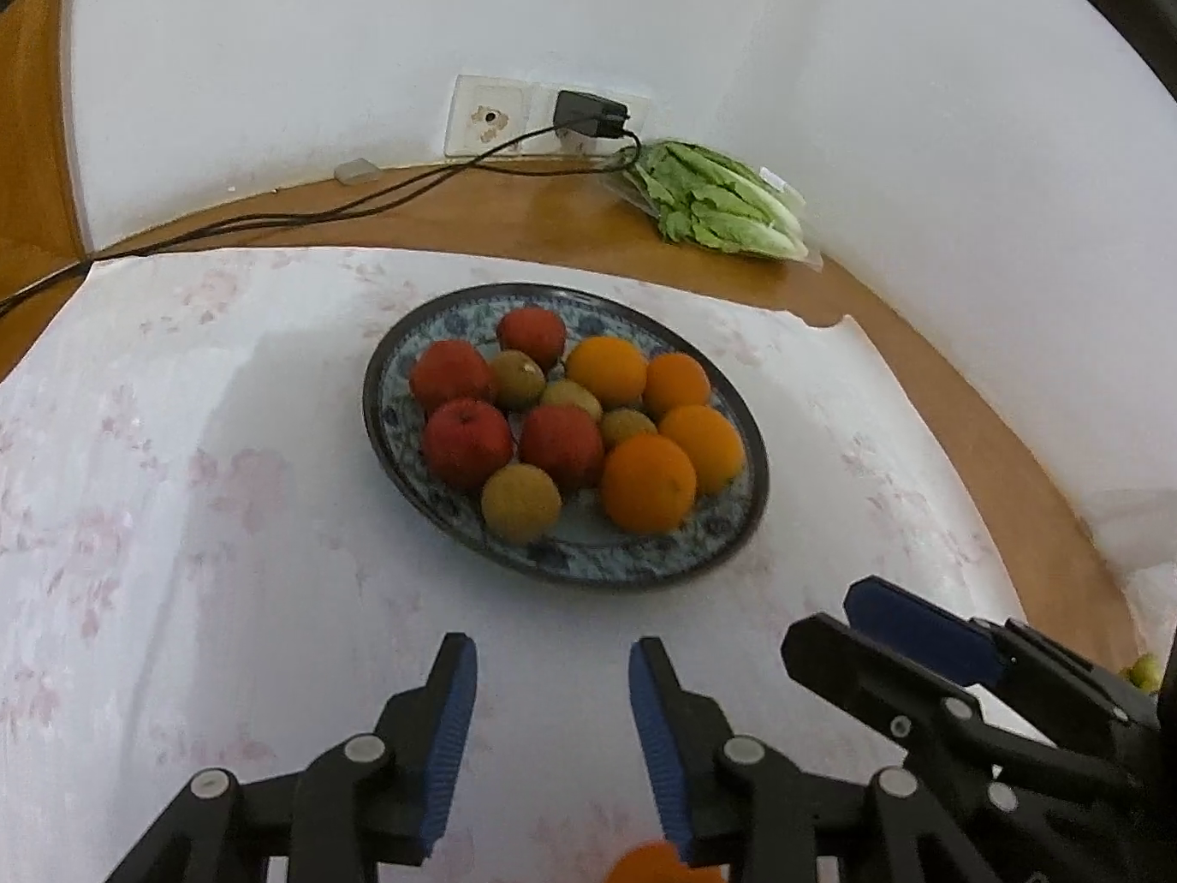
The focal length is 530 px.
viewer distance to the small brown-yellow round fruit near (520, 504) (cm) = 17
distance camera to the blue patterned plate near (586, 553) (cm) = 18
